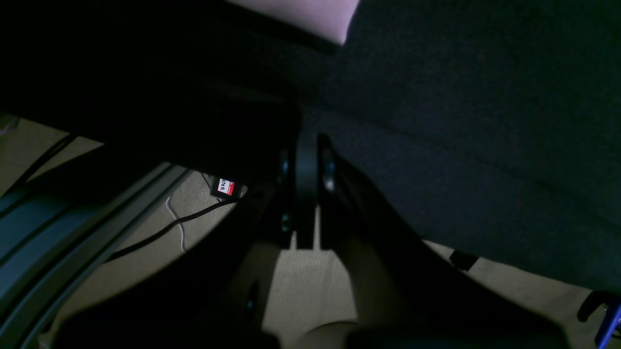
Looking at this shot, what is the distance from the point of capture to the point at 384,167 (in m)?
0.143

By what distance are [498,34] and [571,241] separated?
5.60 inches

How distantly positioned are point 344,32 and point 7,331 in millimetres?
229

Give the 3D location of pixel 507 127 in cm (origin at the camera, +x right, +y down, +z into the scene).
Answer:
(10.0, -2.4, 13.5)

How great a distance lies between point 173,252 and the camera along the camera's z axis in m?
1.076

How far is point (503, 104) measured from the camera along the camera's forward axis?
13.0 cm

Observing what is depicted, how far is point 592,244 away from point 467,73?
5.86 inches

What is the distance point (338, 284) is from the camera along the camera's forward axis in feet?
4.014

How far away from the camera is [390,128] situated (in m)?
0.134

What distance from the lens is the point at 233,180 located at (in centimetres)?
14.6

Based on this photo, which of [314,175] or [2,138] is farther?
[2,138]

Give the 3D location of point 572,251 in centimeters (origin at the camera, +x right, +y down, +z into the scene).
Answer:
(17.0, 5.0, 17.0)

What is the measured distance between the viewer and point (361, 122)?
0.435 feet

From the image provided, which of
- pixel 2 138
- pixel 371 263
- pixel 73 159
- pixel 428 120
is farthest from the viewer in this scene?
pixel 2 138

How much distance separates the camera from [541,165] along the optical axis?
144mm

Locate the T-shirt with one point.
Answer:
(310, 15)

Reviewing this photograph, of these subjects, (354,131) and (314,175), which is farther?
(354,131)

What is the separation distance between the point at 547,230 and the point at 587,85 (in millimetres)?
87
